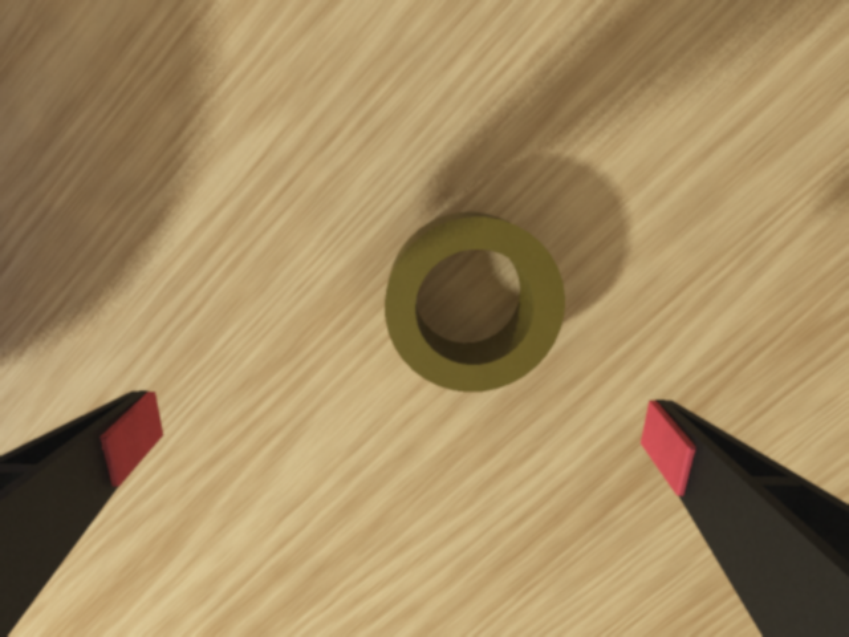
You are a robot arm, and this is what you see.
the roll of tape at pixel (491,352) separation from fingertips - 0.049 m
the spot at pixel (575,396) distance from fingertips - 0.080 m
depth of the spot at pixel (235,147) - 0.138 m
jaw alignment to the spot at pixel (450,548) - 0.014 m right, 0.083 m down
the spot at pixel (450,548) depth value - 0.177 m
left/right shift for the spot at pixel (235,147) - 0.048 m left
